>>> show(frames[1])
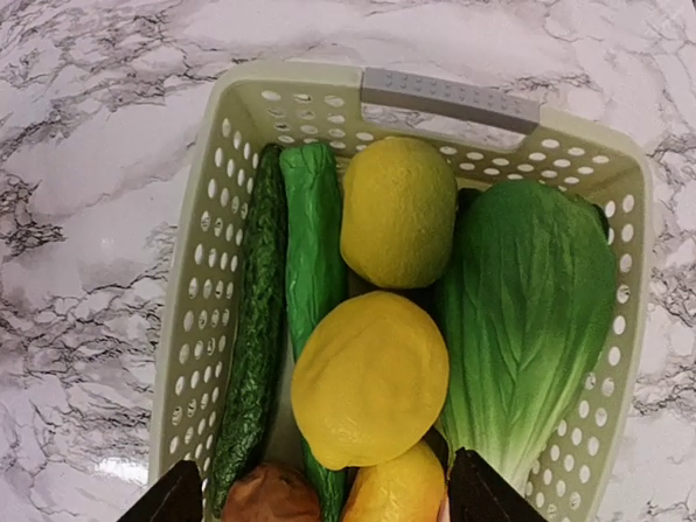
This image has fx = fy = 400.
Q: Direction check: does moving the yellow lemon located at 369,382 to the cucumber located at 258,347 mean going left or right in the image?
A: Left.
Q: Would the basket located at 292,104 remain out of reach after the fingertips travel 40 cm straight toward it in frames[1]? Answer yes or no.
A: No.
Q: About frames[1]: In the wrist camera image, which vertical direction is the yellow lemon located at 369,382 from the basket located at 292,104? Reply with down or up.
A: Down.
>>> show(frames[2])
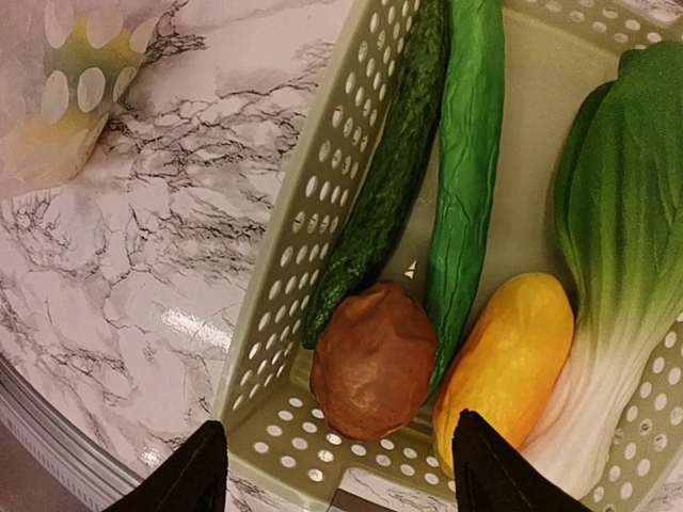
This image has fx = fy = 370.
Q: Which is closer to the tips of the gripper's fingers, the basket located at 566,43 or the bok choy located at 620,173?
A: The bok choy.
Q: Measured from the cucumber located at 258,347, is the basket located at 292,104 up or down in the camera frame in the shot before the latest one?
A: Up.
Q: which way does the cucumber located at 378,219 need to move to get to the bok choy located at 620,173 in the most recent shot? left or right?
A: Right.
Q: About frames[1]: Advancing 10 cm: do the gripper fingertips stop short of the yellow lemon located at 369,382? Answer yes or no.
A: No.
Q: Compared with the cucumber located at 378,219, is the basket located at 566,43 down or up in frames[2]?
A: Up.
